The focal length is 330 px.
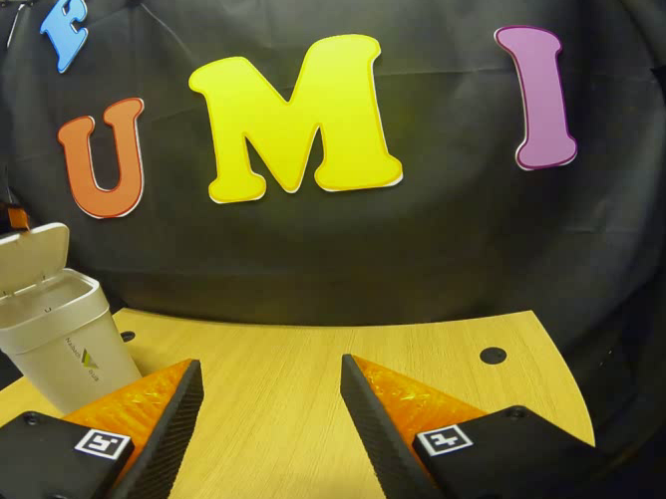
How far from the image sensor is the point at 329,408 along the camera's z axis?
0.479 metres

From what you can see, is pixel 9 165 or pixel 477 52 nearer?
pixel 477 52

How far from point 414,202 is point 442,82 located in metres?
0.246

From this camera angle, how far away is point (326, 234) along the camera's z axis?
59.0cm

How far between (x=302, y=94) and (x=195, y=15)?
0.332 meters

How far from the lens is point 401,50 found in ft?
1.445

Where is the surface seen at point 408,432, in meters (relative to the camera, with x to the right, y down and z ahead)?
(0.029, 0.070, 0.090)

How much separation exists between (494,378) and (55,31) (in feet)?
4.805

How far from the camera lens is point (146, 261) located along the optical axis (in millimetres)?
671

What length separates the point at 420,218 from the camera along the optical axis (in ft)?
1.825

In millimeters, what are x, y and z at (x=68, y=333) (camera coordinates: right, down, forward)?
(-347, 144, 308)

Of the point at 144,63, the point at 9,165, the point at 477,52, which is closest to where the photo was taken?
the point at 477,52

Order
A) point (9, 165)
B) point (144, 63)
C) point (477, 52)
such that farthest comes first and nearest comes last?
point (9, 165) > point (144, 63) > point (477, 52)

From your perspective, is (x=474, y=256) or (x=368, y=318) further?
(x=368, y=318)

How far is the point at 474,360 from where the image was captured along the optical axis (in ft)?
1.800

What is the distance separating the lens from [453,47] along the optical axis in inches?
16.72

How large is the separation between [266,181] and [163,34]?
457 mm

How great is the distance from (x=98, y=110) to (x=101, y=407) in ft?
2.569

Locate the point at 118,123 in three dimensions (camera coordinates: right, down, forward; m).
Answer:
(-0.474, -0.320, 0.543)

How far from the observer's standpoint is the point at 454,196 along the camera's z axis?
0.530 meters

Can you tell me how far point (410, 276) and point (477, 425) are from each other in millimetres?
552

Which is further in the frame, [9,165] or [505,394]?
[9,165]

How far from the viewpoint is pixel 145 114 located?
53.5 centimetres
